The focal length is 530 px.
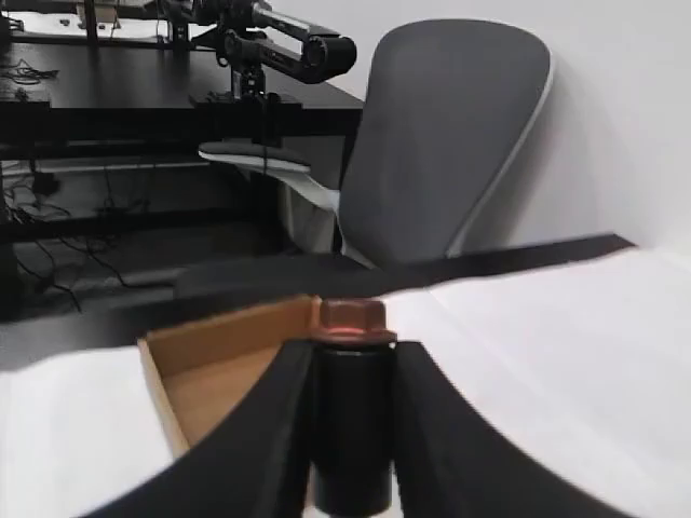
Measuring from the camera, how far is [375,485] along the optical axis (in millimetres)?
105

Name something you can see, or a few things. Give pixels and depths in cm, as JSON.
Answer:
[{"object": "grey office chair", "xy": [454, 139], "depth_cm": 93.8}, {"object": "cardboard box", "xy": [205, 362], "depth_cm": 44.6}]

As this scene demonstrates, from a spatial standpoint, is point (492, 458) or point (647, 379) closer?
point (492, 458)

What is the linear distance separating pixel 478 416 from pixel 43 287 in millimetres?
1948

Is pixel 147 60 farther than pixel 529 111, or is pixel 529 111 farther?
pixel 147 60

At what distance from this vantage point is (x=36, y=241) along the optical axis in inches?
76.16

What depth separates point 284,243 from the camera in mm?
2140

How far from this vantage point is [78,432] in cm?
37.2

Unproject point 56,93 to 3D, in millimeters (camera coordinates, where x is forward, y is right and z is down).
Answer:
(1173, -631, -311)

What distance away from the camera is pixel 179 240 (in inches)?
82.46

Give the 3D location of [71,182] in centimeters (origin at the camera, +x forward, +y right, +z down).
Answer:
(246.0, -125.6, -24.3)

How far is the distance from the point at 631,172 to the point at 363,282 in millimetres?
459

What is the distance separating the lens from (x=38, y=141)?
3.572 ft

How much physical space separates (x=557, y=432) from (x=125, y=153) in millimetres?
2606

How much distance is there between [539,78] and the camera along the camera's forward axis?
82.2cm

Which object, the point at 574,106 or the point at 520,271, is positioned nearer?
the point at 520,271

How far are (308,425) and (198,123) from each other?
118.4 cm

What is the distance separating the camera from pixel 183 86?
1.366 metres
